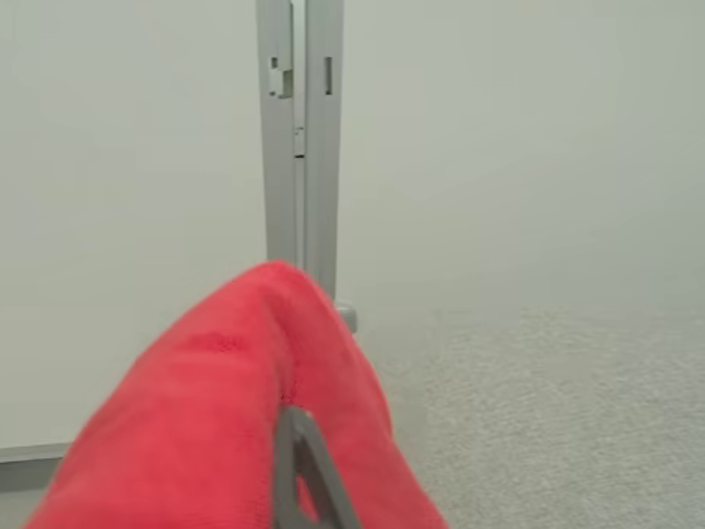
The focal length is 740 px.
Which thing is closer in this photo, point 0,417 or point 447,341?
point 447,341

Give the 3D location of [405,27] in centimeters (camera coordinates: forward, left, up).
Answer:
(76.0, -4.5, 22.3)

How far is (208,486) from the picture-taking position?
0.076 meters

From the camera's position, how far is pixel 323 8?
742 millimetres

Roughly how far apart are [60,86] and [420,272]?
1.395 ft

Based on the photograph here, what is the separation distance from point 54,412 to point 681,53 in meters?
0.769

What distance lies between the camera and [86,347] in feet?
2.638

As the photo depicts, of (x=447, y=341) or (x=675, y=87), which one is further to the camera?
(x=675, y=87)

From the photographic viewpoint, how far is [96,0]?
69.3 cm

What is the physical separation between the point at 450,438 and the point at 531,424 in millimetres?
43

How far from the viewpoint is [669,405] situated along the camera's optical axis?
412mm

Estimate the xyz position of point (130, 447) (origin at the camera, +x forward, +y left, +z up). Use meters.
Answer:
(0.083, 0.026, -0.022)

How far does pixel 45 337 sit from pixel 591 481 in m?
0.625

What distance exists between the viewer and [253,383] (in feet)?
0.320

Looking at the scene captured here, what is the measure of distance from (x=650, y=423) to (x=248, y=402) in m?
0.351

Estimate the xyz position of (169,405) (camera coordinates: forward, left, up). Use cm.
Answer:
(9.0, 2.3, -1.8)

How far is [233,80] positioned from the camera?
2.443ft

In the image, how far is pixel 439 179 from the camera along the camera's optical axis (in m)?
0.820

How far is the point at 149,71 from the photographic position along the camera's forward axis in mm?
723

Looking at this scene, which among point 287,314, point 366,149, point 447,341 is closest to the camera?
point 287,314

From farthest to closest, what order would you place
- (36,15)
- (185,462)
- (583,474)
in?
(36,15) > (583,474) > (185,462)

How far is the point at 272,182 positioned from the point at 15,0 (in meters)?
0.298

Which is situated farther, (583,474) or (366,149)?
(366,149)
